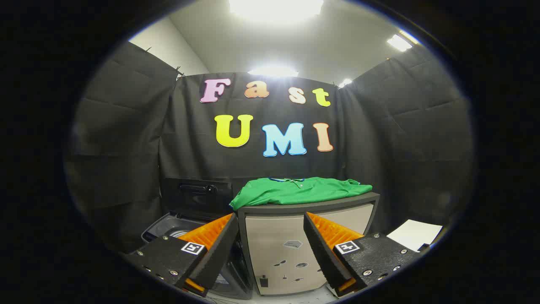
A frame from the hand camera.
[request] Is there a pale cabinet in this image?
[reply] Yes.
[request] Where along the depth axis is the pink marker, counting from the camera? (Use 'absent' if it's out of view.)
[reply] absent
